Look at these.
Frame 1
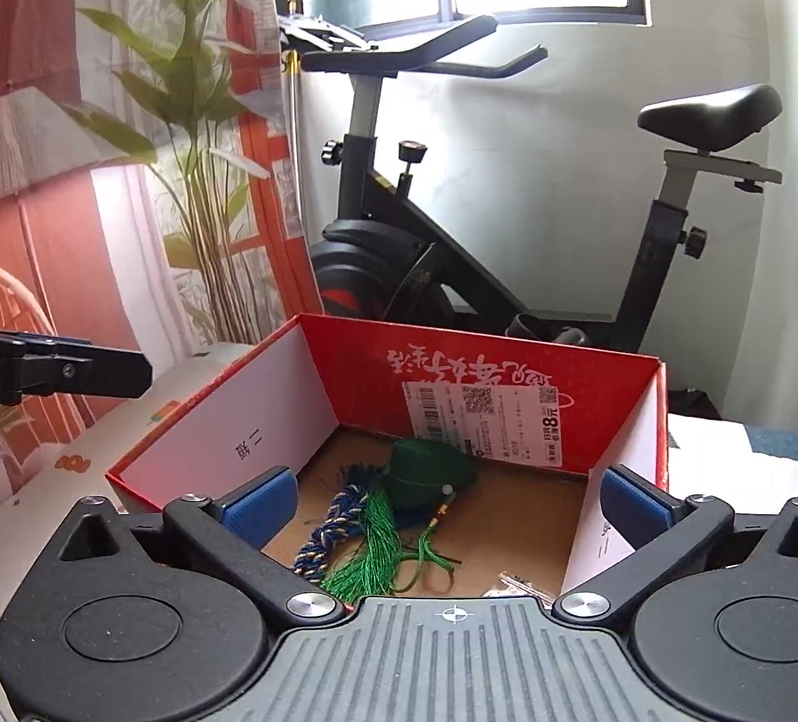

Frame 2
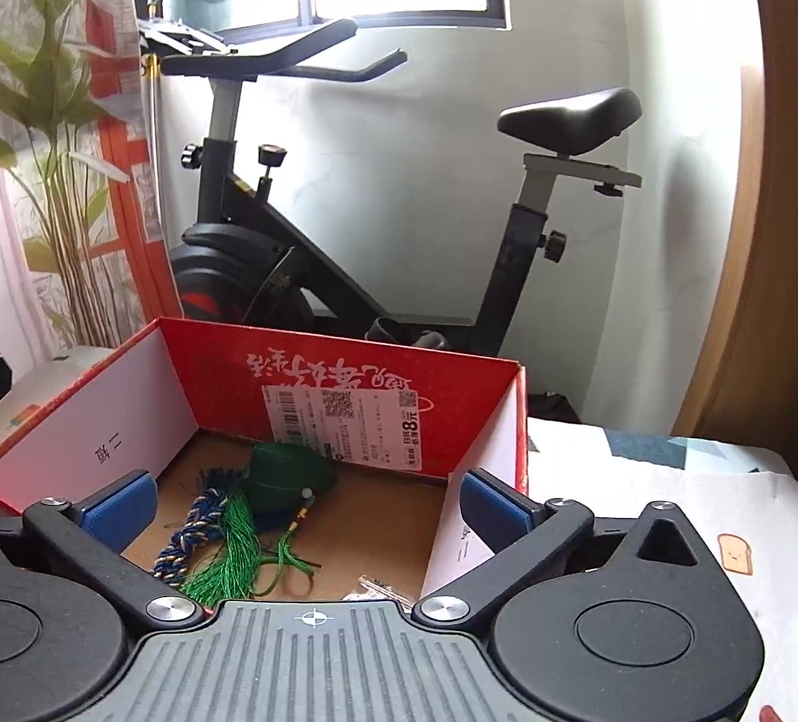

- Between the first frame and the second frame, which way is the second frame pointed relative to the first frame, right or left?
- right
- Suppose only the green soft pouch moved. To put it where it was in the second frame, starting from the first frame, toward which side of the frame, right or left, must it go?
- left
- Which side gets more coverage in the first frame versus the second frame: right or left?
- left
